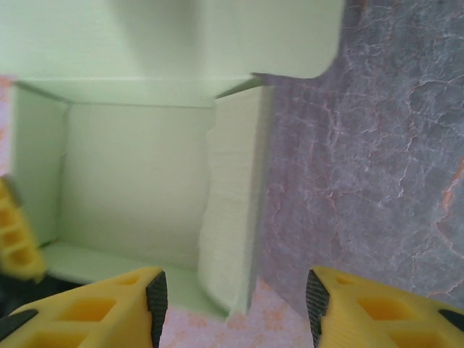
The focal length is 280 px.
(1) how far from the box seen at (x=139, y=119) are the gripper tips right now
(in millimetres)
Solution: 125 mm.
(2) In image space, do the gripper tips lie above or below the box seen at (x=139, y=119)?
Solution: Below.
